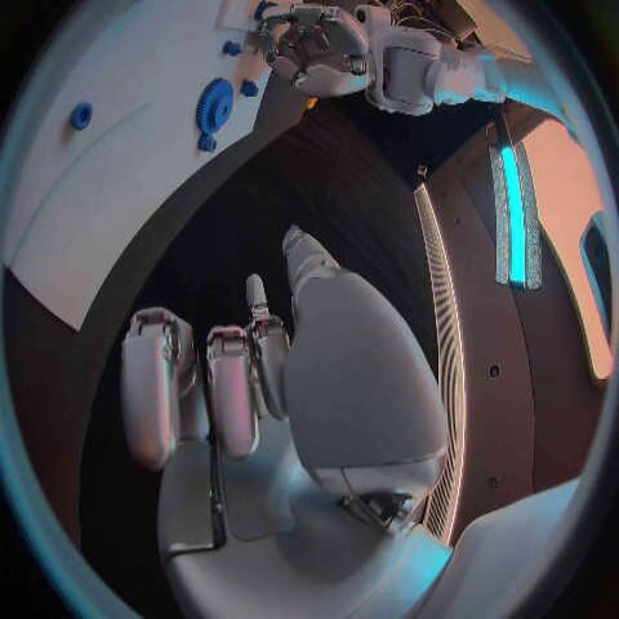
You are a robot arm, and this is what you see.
Q1. depth from camera for the spot at pixel (x=188, y=182)
(in centimeters)
A1. 20.7

Q2. Looking at this photo, is the spot at pixel (x=199, y=156) or the spot at pixel (x=219, y=164) farther from where the picture was taken?
A2. spot at pixel (x=219, y=164)

Q3. Please compute the straight-line distance between the spot at pixel (x=188, y=182) and the spot at pixel (x=199, y=156). (in centimeters)
A3. 4.1

Q4. Where along the depth axis is the spot at pixel (x=176, y=197), counting from the camera? (in centimeters)
A4. 19.5

